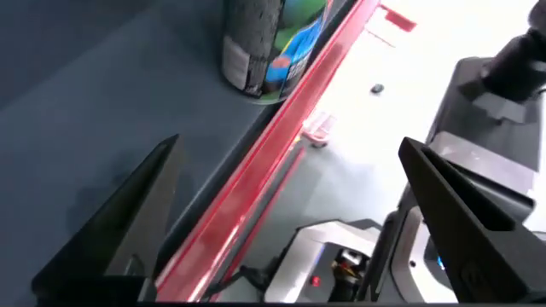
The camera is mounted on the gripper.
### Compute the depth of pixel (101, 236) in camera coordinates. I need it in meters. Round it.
Approximately 0.07 meters.

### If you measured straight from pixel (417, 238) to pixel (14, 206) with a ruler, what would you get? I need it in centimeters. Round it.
About 39 centimeters.

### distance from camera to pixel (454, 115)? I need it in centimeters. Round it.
Roughly 46 centimeters.

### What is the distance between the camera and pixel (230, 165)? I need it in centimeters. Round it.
Depth: 19 centimeters.

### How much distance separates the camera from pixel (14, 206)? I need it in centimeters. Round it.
Roughly 15 centimeters.

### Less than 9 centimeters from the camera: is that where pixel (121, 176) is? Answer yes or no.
No.

